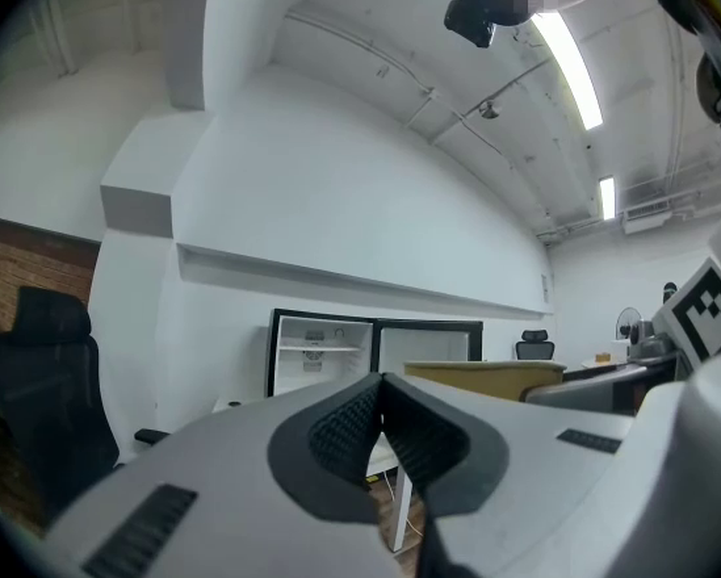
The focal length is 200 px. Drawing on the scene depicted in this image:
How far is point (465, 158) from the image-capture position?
183.1cm

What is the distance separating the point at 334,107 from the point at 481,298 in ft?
6.984

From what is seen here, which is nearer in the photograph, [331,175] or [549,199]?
[331,175]

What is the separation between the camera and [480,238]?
185.5 cm

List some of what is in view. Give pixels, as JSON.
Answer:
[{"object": "black mini fridge", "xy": [323, 352]}]

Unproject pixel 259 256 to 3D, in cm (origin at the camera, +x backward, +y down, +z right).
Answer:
(-90.6, -15.2, -49.2)

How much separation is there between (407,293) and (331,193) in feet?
2.959

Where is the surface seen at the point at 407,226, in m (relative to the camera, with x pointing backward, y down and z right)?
(-1.371, -0.456, 0.342)

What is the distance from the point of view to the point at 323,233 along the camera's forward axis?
107.1 cm

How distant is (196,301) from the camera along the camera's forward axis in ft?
2.874

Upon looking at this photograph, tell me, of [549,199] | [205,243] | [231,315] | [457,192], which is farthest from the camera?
[549,199]

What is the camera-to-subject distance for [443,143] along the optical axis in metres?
1.710

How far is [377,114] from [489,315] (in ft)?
7.804

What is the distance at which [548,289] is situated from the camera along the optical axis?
3.026 m

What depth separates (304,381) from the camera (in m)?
0.863

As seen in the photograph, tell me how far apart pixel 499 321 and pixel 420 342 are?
208.2 cm

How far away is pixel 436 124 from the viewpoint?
4.805 feet

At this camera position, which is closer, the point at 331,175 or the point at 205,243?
the point at 205,243
